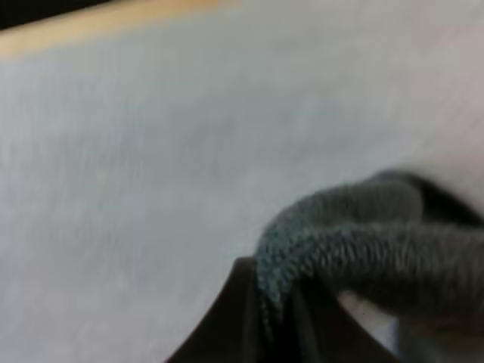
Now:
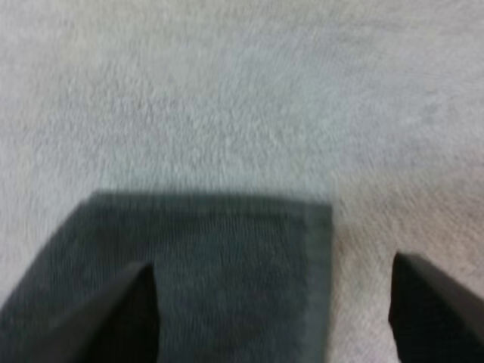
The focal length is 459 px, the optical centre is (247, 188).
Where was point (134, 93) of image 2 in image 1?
[112, 227]
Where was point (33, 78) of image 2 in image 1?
[37, 233]
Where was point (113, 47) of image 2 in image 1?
[93, 203]
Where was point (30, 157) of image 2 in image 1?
[42, 285]
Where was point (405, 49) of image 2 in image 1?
[256, 173]
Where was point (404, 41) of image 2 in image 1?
[255, 170]
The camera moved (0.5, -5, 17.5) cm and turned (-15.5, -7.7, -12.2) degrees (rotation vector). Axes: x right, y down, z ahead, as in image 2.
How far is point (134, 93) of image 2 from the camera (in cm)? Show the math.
Same point in image 1: (112, 227)
Lens distortion: small
Corrected for the turn = (112, 227) rotated by (15.5, 7.7, 12.2) degrees = (183, 80)
Disparity in x = 183 - 134 = 49 px
Pixels from centre = 183 - 247 = -64 px
Depth = (focal length * move right - pixels from centre * move ahead) / disparity = (459 * 0.5 - (-64) * 17.5) / 49 = (229.5 - (-1120)) / 49 = 1349.5 / 49 = 27.5 cm
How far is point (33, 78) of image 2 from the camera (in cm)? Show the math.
Same point in image 1: (37, 233)
Lens distortion: small
Corrected for the turn = (37, 233) rotated by (15.5, 7.7, 12.2) degrees = (112, 71)
Disparity in x = 112 - 33 = 79 px
Pixels from centre = 112 - 247 = -135 px
Depth = (focal length * move right - pixels from centre * move ahead) / disparity = (459 * 0.5 - (-135) * 17.5) / 79 = (229.5 - (-2362.5)) / 79 = 2592 / 79 = 32.8 cm
